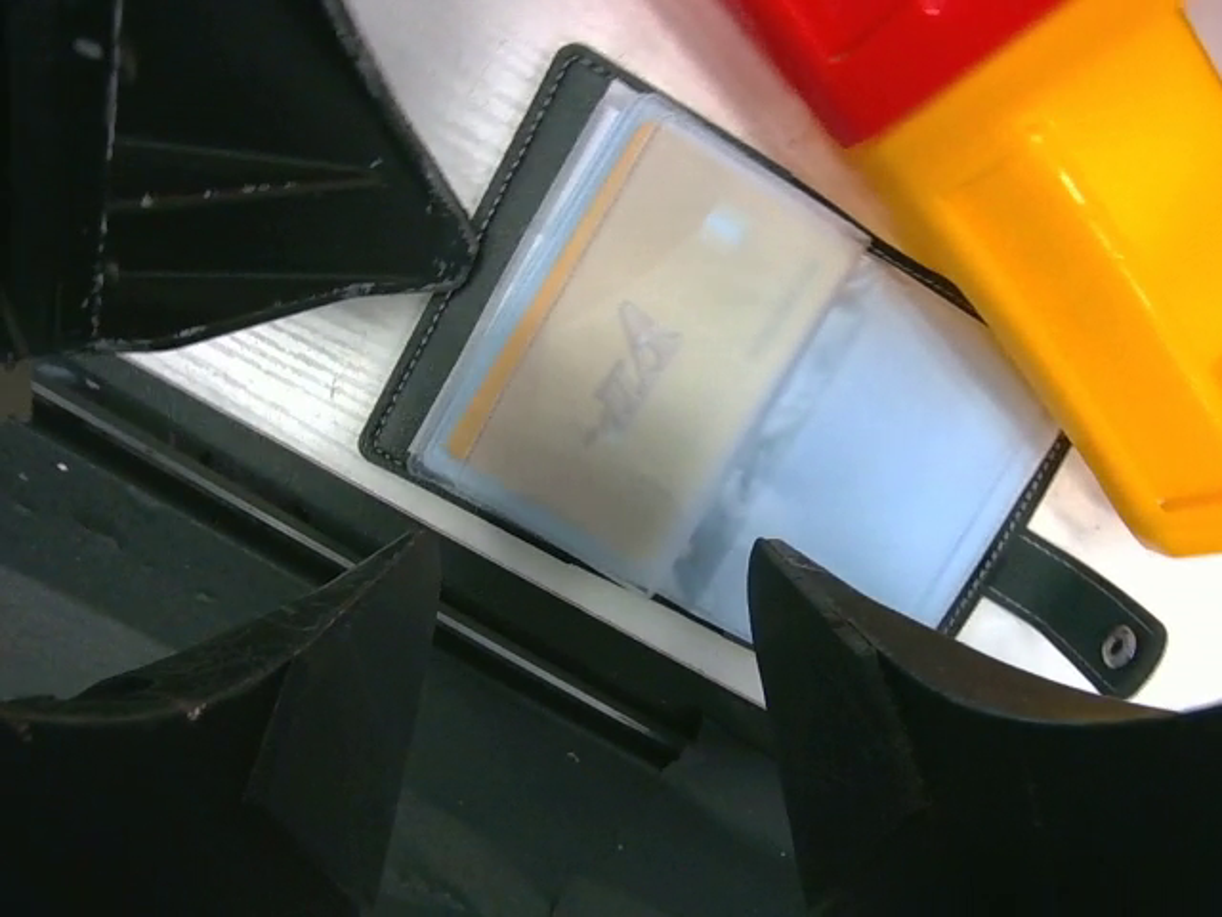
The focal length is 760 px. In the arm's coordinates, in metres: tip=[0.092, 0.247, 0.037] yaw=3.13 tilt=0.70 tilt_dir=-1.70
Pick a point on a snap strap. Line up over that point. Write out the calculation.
Snap strap: at (1117, 650)
Spot straight below the gripper: (582, 517)
Error right in the image: about 0.122 m
Error up in the image: about -0.029 m
Image right, in the arm's axes = (cos(yaw), sin(yaw)) = (cos(3.13), sin(3.13)) = (-1.000, 0.012)
Image up, in the arm's axes = (-sin(yaw), cos(yaw)) = (-0.012, -1.000)
Move = error right * image right + error up * image up = 0.122 * (-1.000, 0.012) + (-0.029) * (-0.012, -1.000) = (-0.122, 0.030) m
Goal = tip + move = (0.092, 0.247) + (-0.122, 0.030) = (-0.030, 0.277) m
Distance to move = sqrt((-0.122)^2 + 0.030^2) = 0.126 m
Lined up before the move (within 0.02 m)? 0.126 >= 0.02, so no
